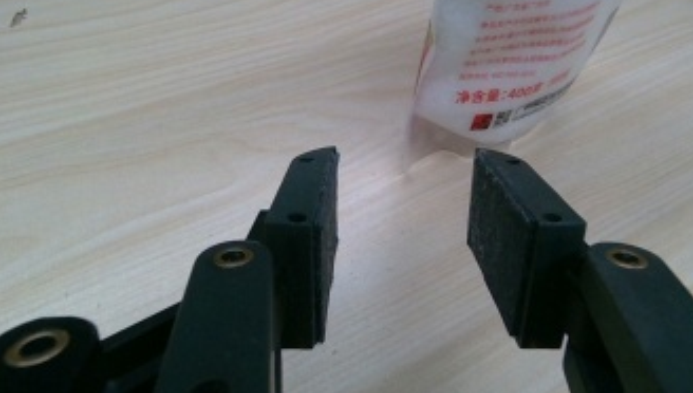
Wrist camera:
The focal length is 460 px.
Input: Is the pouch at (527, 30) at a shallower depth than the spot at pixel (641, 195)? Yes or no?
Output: yes
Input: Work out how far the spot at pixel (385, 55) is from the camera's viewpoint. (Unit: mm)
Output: 241mm
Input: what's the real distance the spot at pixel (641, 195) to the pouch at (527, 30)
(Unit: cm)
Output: 9.8cm
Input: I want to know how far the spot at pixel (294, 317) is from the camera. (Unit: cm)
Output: 8.3cm
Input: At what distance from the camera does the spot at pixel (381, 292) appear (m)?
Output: 0.161m
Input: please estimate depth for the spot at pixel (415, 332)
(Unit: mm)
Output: 153mm
